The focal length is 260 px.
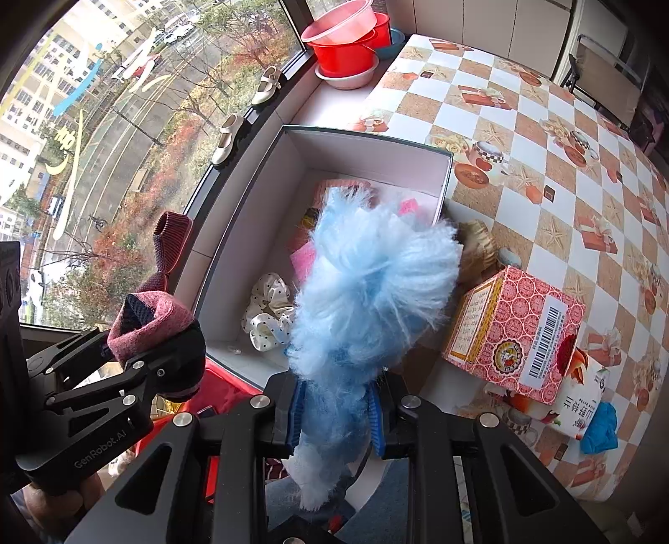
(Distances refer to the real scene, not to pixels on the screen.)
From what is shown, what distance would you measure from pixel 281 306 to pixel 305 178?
194 millimetres

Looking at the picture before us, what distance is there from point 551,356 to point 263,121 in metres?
1.241

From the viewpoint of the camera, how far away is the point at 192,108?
6.696ft

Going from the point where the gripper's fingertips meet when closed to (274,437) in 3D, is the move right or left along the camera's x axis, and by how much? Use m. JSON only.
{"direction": "left", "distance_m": 0.020}

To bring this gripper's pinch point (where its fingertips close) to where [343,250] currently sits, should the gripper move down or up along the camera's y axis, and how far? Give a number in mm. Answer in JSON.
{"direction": "up", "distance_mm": 48}

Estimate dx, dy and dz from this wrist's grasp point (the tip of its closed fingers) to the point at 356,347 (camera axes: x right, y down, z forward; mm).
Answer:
(5, -17, -48)

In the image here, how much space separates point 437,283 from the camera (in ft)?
0.259

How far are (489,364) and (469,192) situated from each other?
10.20 inches

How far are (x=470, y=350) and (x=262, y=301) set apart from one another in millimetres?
245

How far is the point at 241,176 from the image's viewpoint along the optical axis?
3.324 ft

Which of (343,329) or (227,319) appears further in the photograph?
(227,319)

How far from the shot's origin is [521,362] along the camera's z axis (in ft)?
0.430

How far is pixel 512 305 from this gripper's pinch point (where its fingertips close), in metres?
0.117

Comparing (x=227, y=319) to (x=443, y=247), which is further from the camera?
(x=227, y=319)

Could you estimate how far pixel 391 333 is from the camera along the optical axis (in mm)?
81

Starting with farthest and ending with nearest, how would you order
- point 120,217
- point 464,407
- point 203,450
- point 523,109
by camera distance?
point 120,217 > point 523,109 > point 464,407 > point 203,450

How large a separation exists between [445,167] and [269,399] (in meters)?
0.275

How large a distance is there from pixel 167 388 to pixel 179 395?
12mm

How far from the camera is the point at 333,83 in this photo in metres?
1.026

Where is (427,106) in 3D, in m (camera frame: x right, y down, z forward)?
(0.153, -0.304, 0.338)

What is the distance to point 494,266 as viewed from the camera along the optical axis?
0.282 meters

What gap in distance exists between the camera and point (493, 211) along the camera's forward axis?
0.293 metres

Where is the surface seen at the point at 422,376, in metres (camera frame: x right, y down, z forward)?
(0.102, 0.107, 0.282)

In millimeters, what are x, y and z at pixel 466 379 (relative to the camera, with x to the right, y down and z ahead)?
(156, 112, 269)

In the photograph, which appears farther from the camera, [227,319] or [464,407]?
[227,319]

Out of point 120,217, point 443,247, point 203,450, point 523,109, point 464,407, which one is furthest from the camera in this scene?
point 120,217

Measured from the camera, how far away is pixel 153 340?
0.375ft
